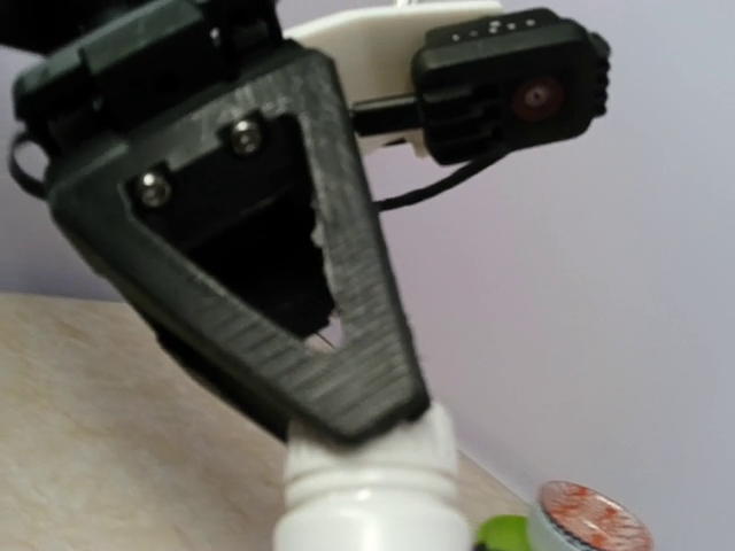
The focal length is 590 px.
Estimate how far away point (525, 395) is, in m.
0.709
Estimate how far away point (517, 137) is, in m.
0.161
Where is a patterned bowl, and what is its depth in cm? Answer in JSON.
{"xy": [572, 517], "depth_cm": 55.3}
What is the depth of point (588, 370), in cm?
65.5
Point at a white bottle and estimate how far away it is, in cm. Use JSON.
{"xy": [381, 496], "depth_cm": 8.3}
